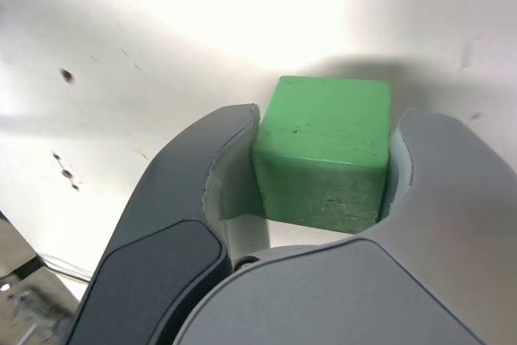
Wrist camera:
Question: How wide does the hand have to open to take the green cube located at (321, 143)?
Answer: roughly 1.5 in

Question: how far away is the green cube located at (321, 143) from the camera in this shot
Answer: roughly 4.0 in

